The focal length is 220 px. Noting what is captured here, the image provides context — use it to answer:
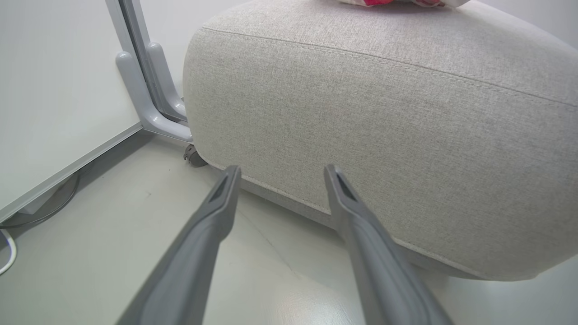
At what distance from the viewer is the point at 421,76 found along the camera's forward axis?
0.20m

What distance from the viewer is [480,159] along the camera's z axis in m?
0.20

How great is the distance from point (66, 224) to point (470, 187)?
0.67 m

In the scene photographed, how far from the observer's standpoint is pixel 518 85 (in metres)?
0.18

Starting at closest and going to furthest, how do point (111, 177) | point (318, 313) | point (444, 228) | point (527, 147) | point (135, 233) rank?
point (527, 147) → point (444, 228) → point (318, 313) → point (135, 233) → point (111, 177)

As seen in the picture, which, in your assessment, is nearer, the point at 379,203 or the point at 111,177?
the point at 379,203

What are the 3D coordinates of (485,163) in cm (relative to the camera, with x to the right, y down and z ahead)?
(17.9, 0.7, 19.7)

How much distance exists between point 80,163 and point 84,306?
281 millimetres

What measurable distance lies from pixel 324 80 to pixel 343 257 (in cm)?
33.1

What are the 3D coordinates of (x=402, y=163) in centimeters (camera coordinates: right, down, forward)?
(11.8, 0.9, 23.2)

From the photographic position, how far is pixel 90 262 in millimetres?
370

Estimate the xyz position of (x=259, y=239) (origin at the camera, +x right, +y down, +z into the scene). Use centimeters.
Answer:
(-6.0, 16.4, 42.7)

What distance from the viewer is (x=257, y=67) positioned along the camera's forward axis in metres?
0.26

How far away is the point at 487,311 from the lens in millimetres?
331

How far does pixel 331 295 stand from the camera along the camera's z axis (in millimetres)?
363

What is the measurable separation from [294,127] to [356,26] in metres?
0.13

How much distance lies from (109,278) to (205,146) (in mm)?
278

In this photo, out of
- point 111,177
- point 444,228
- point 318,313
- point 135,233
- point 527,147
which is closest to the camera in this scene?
point 527,147

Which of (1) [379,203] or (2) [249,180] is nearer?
(1) [379,203]

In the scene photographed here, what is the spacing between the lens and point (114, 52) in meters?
0.44

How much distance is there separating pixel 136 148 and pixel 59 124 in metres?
0.20

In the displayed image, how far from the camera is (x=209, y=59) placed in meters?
0.29
